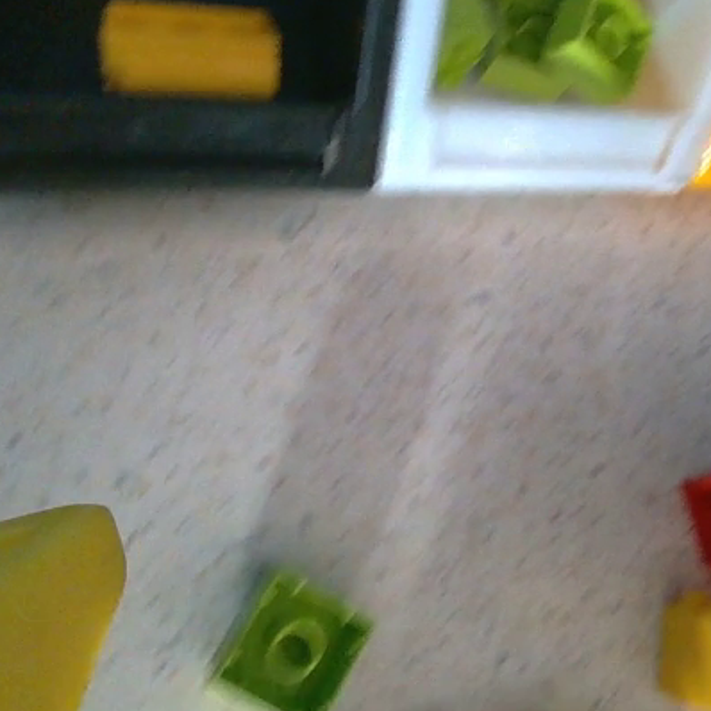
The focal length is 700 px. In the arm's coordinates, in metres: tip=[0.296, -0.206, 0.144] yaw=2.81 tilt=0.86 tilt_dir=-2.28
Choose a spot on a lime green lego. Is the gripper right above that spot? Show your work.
Lime green lego: at (286, 665)
Where the gripper would land: (295, 525)
Error right in the image ≈ -0.004 m
Error up in the image ≈ -0.035 m
Image right, in the arm's axes = (cos(yaw), sin(yaw)) = (cos(2.81), sin(2.81)) = (-0.946, 0.326)
Image up, in the arm's axes = (-sin(yaw), cos(yaw)) = (-0.326, -0.946)
Move = error right * image right + error up * image up = -0.004 * (-0.946, 0.326) + (-0.035) * (-0.326, -0.946) = (0.015, 0.032) m
Goal = tip + move = (0.296, -0.206) + (0.015, 0.032) = (0.311, -0.174) m
Length of the move = sqrt(0.015^2 + 0.032^2) = 0.035 m
Lined up (within 0.02 m)? 0.035 >= 0.02, so no
